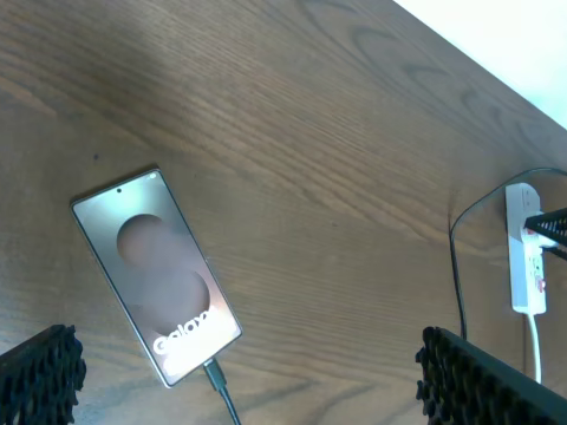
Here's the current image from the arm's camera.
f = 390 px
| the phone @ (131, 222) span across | 7.4 cm |
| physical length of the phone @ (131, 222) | 16.1 cm |
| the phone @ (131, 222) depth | 30.5 cm |
